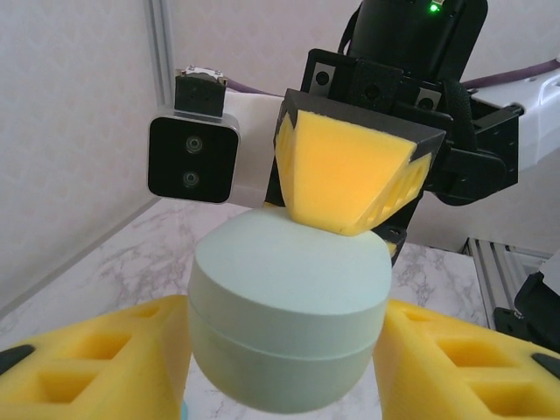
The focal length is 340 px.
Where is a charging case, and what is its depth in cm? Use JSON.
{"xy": [289, 295], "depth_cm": 6.3}
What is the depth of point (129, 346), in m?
0.066
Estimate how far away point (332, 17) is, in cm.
63.5
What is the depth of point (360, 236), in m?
0.086
